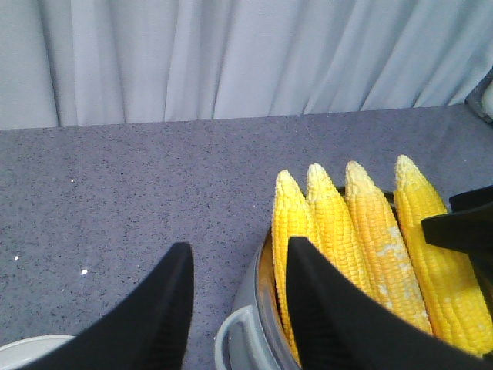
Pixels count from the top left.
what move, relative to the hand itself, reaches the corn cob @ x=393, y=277 13.8 cm to the right, 13.8 cm down and 17.3 cm forward
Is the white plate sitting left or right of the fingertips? Left
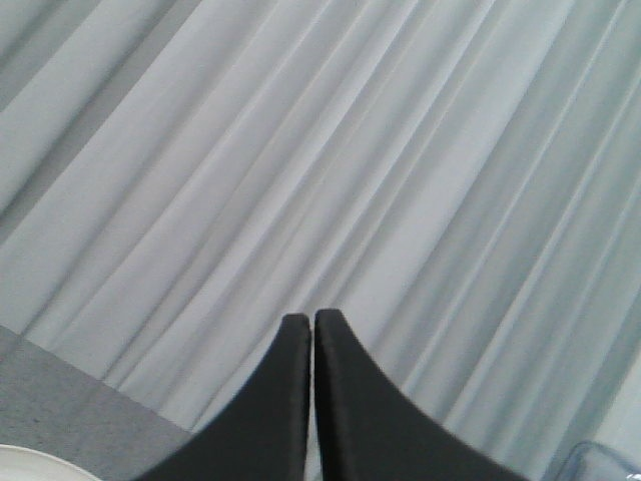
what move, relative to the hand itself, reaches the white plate 22.2 cm to the left, 25.0 cm down and 19.6 cm forward
